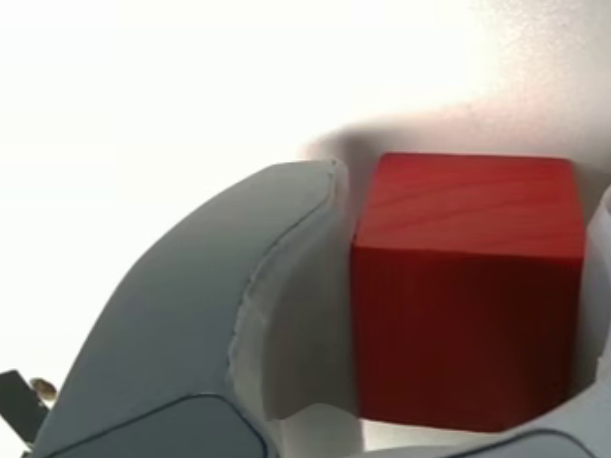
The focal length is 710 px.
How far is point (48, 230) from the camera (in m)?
0.187
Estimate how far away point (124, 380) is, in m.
0.079
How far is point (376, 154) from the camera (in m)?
0.156
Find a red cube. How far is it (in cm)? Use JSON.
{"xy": [469, 241], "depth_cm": 11.7}
